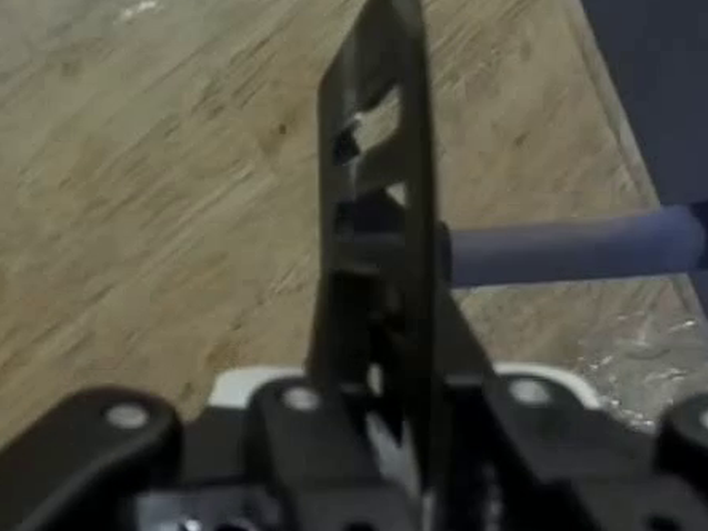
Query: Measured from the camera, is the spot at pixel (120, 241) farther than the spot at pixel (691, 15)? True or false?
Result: False.
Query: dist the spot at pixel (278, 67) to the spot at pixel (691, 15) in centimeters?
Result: 213.2 centimeters.
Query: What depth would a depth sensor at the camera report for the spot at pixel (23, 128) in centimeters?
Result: 28.7 centimeters.
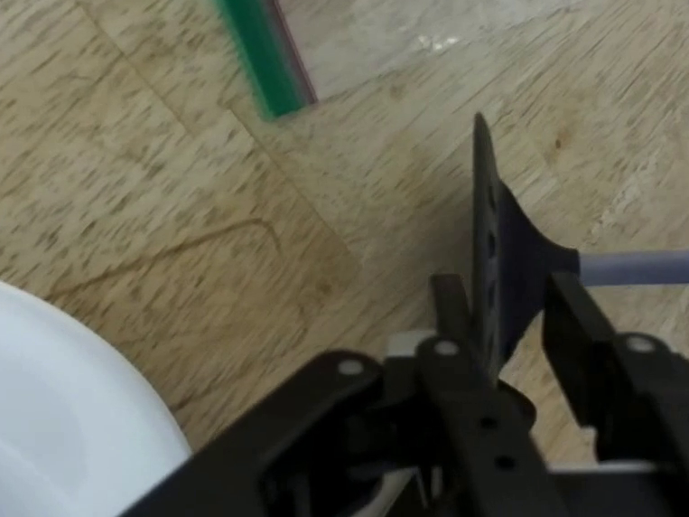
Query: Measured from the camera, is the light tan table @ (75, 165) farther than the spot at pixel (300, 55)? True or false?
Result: False.
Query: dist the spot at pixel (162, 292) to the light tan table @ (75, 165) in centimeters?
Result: 3.8 centimeters.
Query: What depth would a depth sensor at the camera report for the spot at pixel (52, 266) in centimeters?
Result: 16.3 centimeters.
